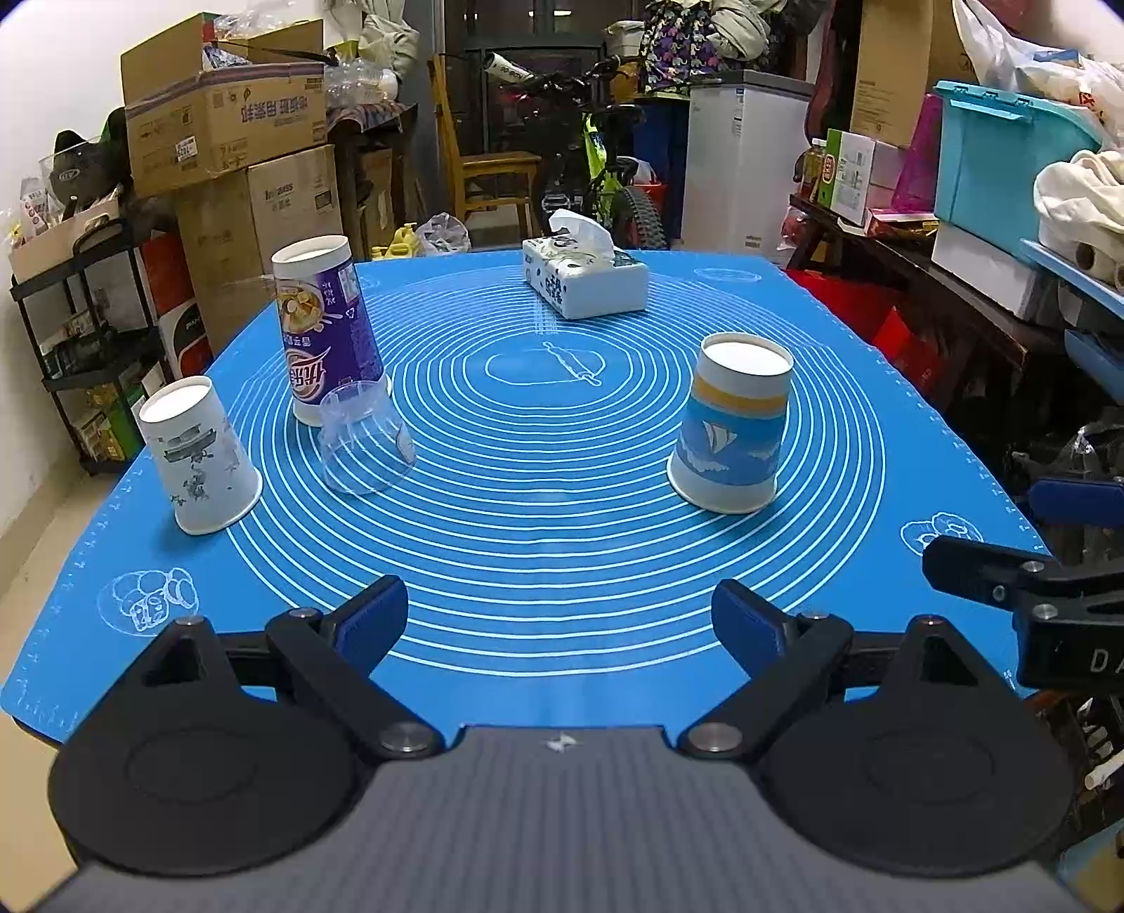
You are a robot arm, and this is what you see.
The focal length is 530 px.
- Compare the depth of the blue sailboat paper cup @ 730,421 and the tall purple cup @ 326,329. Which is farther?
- Out of the blue sailboat paper cup @ 730,421 and the tall purple cup @ 326,329, the one further from the camera is the tall purple cup.
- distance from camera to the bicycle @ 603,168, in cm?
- The bicycle @ 603,168 sits 121.9 cm from the camera.
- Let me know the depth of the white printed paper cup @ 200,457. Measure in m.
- The range from the camera to the white printed paper cup @ 200,457 is 0.245 m.
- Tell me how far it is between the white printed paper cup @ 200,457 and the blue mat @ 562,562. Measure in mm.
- The distance separating the white printed paper cup @ 200,457 and the blue mat @ 562,562 is roughly 211 mm.
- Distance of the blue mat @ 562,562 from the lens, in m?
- The camera is separated from the blue mat @ 562,562 by 0.259 m.
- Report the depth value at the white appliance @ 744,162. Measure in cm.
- Seen from the camera, the white appliance @ 744,162 lies at a depth of 132.8 cm.
